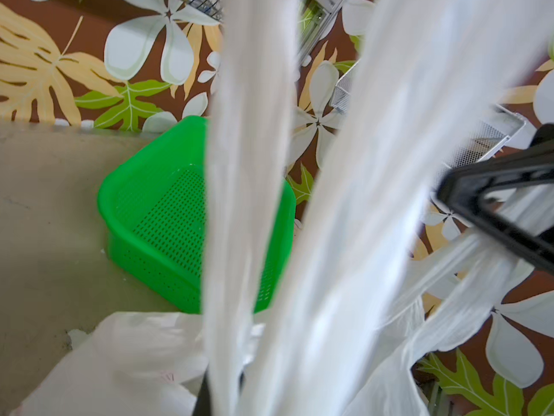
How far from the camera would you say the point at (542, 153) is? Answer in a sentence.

The estimated depth of the point at (542, 153) from the camera is 15.3 cm.

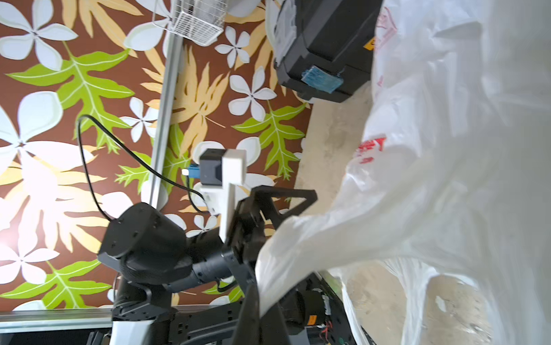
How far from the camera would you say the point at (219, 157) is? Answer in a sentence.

The estimated depth of the point at (219, 157) from the camera is 22.9 cm.

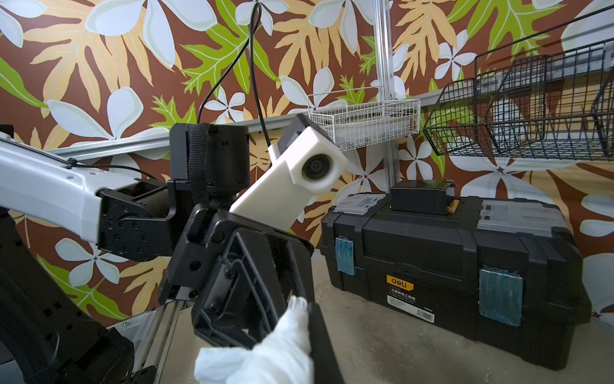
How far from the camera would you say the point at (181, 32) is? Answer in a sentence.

The estimated depth of the point at (181, 32) from the camera is 51.2 cm.

